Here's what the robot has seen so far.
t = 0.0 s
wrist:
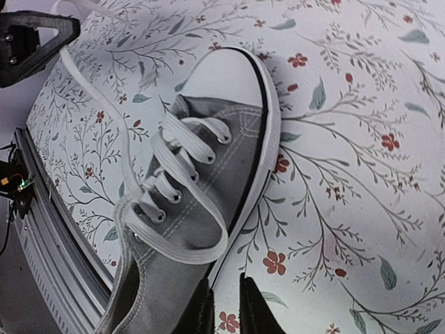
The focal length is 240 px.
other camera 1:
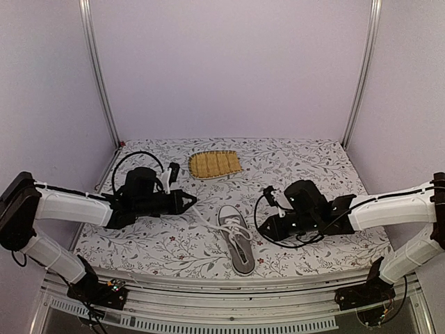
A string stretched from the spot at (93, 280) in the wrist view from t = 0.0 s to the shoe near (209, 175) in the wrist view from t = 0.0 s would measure 0.217 metres.
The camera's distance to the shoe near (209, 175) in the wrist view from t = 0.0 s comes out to 0.149 metres.
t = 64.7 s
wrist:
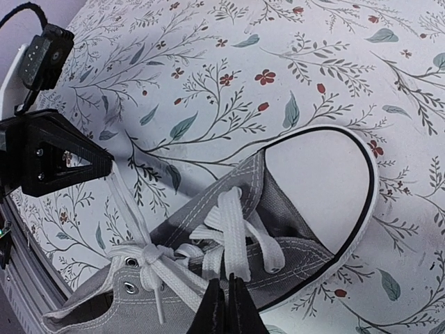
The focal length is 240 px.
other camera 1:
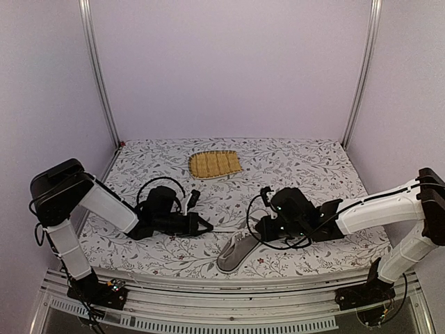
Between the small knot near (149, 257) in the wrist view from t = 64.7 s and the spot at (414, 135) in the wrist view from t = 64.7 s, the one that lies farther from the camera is the spot at (414, 135) in the wrist view from t = 64.7 s.
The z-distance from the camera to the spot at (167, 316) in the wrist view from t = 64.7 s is 0.115 metres.
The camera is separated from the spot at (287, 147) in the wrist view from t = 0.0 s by 0.176 metres.
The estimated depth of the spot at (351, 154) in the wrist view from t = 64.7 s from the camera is 0.111 metres.
